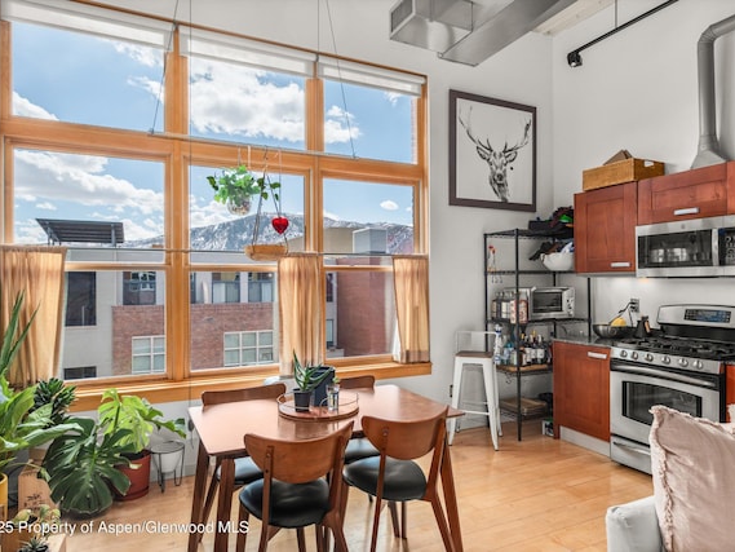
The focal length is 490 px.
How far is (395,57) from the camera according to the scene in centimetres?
416

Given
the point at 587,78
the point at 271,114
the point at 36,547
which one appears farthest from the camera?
the point at 587,78

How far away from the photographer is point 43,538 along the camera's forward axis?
5.86ft

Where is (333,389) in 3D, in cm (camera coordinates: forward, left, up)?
(235, 16, -54)

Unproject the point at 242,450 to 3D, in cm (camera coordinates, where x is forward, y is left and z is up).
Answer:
(187, 47, -66)

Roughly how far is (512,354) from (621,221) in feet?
4.59

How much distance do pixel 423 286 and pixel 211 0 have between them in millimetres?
2663

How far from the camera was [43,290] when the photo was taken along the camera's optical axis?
304cm

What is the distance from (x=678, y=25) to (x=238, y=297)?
3946mm

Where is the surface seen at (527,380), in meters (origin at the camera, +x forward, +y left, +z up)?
(4.69, -1.54, -1.01)

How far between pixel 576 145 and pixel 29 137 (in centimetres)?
436

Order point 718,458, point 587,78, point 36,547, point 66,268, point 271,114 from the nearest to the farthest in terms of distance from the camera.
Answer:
point 718,458, point 36,547, point 66,268, point 271,114, point 587,78

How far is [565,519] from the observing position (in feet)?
8.98

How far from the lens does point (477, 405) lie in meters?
4.48

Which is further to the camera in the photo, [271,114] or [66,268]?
[271,114]

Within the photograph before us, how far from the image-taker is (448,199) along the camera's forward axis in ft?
14.3

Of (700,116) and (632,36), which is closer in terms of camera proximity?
(700,116)

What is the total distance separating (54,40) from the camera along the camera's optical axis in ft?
10.6

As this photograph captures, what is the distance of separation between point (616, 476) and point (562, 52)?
12.5 ft

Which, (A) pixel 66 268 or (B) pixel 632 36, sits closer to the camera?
(A) pixel 66 268

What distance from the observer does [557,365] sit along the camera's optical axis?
406cm

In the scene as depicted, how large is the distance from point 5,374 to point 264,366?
5.15 feet

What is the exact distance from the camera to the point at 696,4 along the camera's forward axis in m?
3.58
